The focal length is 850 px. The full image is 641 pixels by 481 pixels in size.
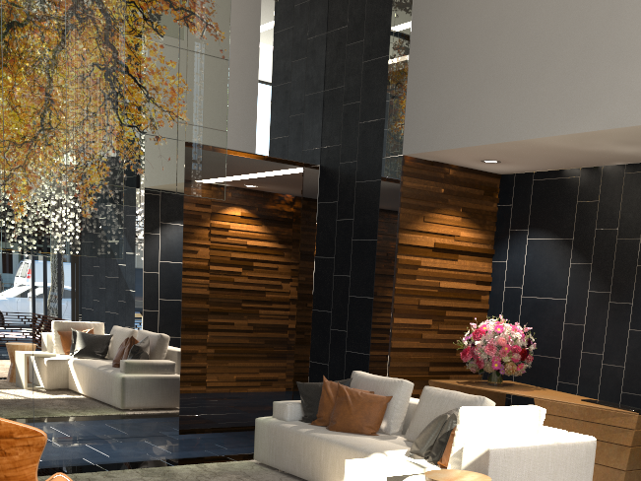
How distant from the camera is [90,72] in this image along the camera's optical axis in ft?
23.5

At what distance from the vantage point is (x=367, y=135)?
8.80 m

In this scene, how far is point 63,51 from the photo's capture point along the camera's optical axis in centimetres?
706

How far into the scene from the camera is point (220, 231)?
12.0m

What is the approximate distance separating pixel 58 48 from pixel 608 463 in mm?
5264

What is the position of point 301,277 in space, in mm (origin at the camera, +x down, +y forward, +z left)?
(409, 9598, 205)

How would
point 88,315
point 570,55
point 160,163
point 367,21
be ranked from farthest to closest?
point 367,21 → point 88,315 → point 160,163 → point 570,55

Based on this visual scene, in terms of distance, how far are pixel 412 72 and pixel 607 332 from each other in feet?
9.70

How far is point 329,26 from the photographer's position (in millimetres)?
9498

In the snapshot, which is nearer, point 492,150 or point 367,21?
point 492,150

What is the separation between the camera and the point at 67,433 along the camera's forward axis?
7.83 metres

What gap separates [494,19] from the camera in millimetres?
7493

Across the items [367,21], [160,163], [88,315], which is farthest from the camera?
[367,21]

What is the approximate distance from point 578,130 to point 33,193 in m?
4.11

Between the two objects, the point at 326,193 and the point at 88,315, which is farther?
the point at 326,193

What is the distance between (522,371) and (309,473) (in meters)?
2.52

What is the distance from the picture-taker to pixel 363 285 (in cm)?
865

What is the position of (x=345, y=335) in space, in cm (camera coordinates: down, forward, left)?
(96, 884, -25)

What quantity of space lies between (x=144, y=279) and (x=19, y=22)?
2398mm

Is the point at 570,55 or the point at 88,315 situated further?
the point at 88,315

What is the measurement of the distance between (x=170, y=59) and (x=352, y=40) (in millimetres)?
2264

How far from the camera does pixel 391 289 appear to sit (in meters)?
8.28

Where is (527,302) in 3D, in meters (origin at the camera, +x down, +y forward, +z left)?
(0.59, 8.52, -2.07)
